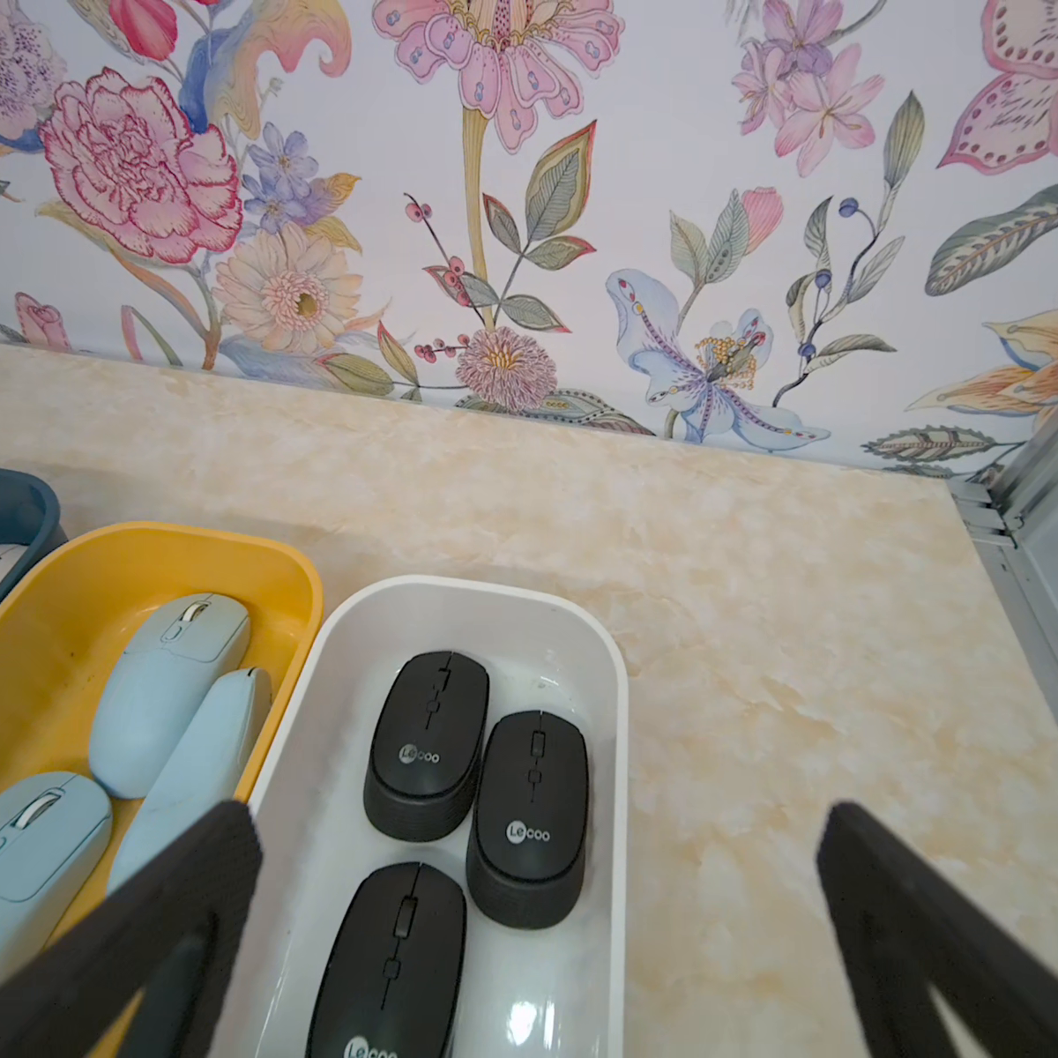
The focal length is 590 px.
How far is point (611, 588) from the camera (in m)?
0.421
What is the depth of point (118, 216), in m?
0.484
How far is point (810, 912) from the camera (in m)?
0.300
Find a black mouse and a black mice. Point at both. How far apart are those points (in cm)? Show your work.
Black mouse: pixel (426, 747), depth ≈ 31.2 cm
Black mice: pixel (396, 957), depth ≈ 25.6 cm
Offset across the image ≈ 6.4 cm
Depth offset = 31.2 − 25.6 = 5.6 cm
Total distance = √(offset across the image² + depth offset²) = √(6.4² + 5.6²) = 8.5 cm
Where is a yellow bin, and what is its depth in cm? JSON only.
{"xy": [3, 721], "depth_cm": 30.8}
